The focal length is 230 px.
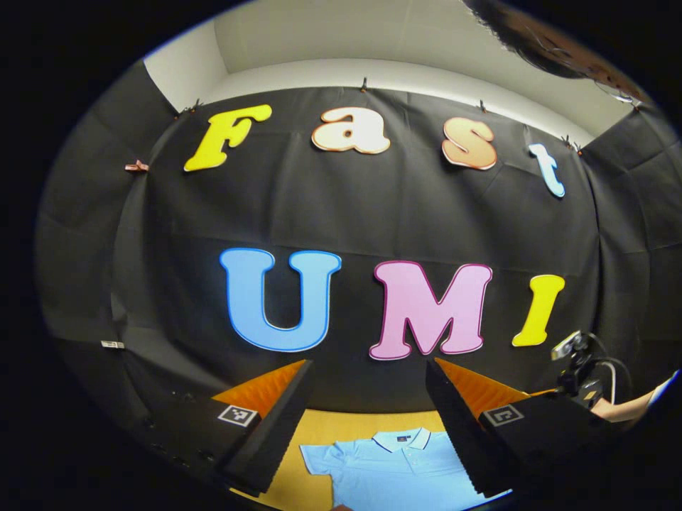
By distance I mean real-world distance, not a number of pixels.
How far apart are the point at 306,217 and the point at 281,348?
1.314 ft

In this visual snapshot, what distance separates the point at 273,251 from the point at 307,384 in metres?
0.478

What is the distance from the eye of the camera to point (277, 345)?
22.33 inches

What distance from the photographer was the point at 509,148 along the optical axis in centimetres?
57.5

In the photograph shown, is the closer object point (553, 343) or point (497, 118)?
point (553, 343)

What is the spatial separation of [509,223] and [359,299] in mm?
522

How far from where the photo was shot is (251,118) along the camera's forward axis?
0.616 metres

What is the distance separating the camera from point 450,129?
0.608 metres

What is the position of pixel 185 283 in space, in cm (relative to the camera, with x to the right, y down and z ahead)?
(-48.7, 9.1, 58.1)

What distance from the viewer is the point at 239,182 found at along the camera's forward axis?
22.93 inches

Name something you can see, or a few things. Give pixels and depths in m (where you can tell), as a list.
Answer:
- light blue polo shirt [390,468]
- wooden table [343,422]: 0.570 m

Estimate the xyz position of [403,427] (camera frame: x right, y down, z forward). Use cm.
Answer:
(17.2, 63.7, 51.9)

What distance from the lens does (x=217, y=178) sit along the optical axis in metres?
0.580

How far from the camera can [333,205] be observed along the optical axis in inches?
23.13

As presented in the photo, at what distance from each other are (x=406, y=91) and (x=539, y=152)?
1.971 ft

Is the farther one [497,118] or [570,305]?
[497,118]

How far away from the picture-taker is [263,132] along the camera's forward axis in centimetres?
60.8
